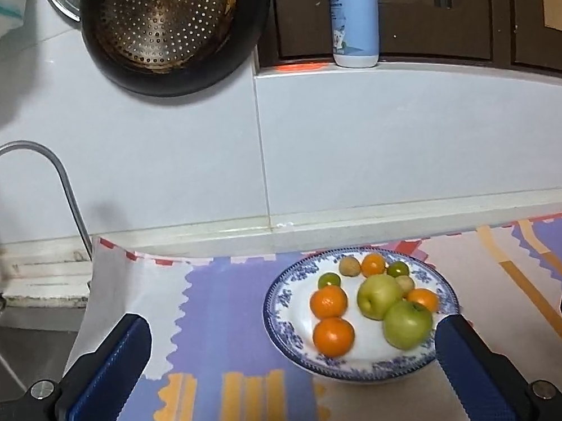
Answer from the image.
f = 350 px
Set the gripper width for the orange at pixel x=332, y=335: how wide is it, in centimeters? Round it. Leave out the unit.

4

depth from camera for the orange at pixel x=332, y=335
Answer in centimeters. Round it. Leave out the unit.

31

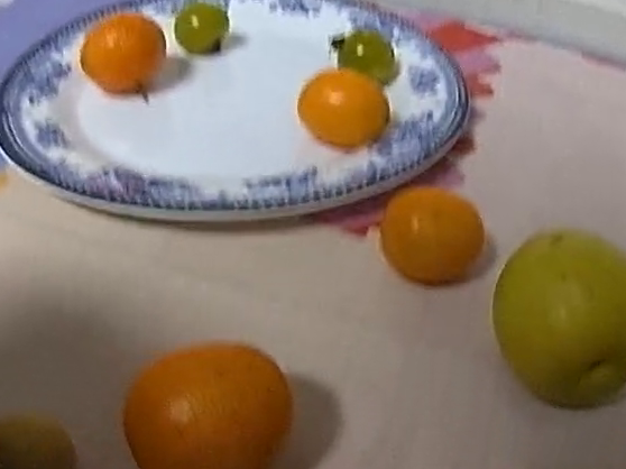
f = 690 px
Set the gripper width for the smaller orange at pixel x=432, y=236: how wide is it, in centimeters? Round it. Leave out the unit.

3

depth from camera for the smaller orange at pixel x=432, y=236
Answer in centimeters. Round it. Leave out the unit.

21

